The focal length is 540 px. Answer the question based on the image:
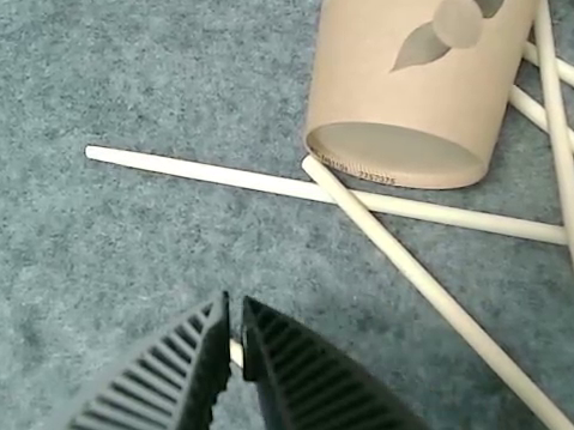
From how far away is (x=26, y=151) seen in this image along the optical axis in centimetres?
18.7

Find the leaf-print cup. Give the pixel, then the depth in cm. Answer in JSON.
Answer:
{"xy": [430, 50], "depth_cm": 12.8}

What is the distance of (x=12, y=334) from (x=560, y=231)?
0.17m

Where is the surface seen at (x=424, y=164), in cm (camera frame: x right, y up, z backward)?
(3.9, 1.4, -15.3)

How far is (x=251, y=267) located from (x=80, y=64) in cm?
10.2

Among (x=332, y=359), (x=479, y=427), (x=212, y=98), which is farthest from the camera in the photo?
(x=212, y=98)

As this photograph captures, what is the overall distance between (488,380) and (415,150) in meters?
0.07

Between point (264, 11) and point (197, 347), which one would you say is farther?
point (264, 11)

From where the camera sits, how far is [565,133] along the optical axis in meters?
0.17

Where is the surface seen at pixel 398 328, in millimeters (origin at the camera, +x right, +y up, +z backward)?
(32, -33, -158)

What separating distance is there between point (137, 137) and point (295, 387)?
0.396ft

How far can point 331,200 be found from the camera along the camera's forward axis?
170 mm

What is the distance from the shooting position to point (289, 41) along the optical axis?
7.83 inches

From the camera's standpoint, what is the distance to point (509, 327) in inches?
6.15

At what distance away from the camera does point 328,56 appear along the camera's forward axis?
0.14 m

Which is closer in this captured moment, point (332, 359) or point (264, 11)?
point (332, 359)

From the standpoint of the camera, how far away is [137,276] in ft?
0.55

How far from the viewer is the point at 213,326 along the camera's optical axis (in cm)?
11.1
